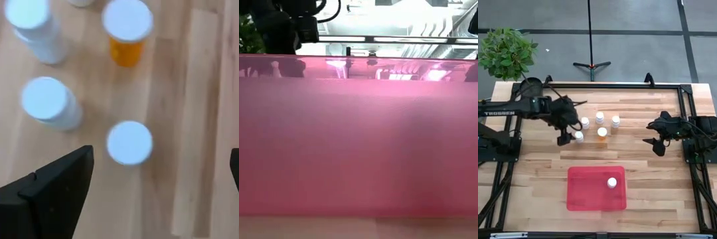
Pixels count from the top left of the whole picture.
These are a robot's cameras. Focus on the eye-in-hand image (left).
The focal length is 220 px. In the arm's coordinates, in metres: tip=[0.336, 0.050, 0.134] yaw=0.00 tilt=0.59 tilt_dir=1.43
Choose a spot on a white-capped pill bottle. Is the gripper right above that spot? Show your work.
White-capped pill bottle: pixel (129, 142)
Where the gripper would land: (145, 166)
Offset right in the image ≈ -0.018 m
Offset up in the image ≈ 0.017 m
Image right, in the arm's axes = (cos(yaw), sin(yaw)) = (cos(0.00), sin(0.00)) = (1.000, 0.000)
Image up, in the arm's axes = (-sin(yaw), cos(yaw)) = (0.000, 1.000)
Move = offset right · image right + offset up · image up = -0.018 · (1.000, 0.000) + 0.017 · (0.000, 1.000) = (-0.018, 0.017) m
New position = tip + move = (0.336, 0.050) + (-0.018, 0.017) = (0.318, 0.067) m
Distance to move = √((-0.018)² + 0.017²) = 0.025 m
Lined up (within 0.02 m)? 0.025 ≥ 0.02, so no
